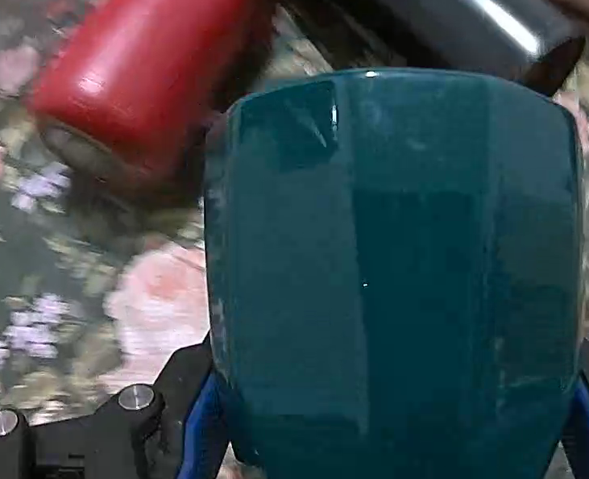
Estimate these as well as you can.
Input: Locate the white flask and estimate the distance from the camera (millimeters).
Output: not found
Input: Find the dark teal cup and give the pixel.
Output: 395,299
